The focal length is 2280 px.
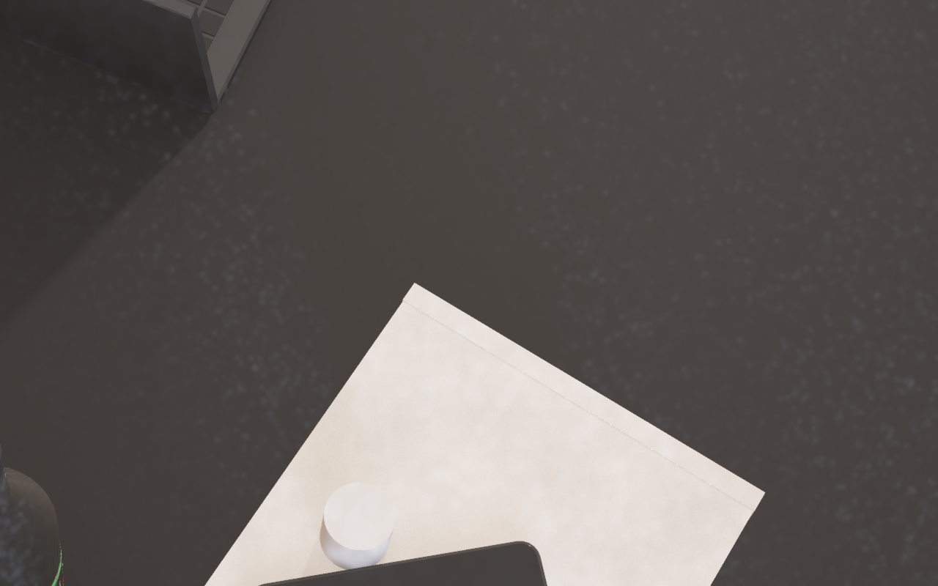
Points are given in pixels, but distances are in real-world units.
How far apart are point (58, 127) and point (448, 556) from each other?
0.526 m

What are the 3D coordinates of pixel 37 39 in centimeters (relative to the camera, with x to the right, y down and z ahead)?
(-29.0, -17.1, 152.9)

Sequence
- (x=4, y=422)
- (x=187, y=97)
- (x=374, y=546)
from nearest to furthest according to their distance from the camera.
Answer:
(x=374, y=546)
(x=4, y=422)
(x=187, y=97)

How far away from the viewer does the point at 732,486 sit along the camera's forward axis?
3.880ft

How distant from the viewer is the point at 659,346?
1.508 metres

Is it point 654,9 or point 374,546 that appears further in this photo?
point 654,9

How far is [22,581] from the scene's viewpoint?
1189 mm

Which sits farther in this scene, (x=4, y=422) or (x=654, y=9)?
(x=654, y=9)

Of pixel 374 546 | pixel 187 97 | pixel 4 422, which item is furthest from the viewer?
pixel 187 97

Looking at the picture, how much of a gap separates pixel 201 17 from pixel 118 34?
126 millimetres

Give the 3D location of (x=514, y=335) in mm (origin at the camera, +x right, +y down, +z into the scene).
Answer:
(30, 28, 1499)

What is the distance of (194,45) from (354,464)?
1.159 ft

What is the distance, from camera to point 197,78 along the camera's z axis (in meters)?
1.466

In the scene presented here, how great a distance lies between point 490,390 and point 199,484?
306mm

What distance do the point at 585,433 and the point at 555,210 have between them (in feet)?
1.246

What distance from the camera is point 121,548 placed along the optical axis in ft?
4.601

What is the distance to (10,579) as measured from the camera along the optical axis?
118.3cm

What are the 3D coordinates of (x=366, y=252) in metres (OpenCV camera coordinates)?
(-0.068, -0.027, 1.511)

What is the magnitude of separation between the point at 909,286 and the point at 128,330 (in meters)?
0.527

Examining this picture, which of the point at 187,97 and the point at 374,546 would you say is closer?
the point at 374,546

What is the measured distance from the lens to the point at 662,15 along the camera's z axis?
162.2 centimetres

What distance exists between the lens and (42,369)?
4.746 feet

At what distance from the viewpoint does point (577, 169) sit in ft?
5.115
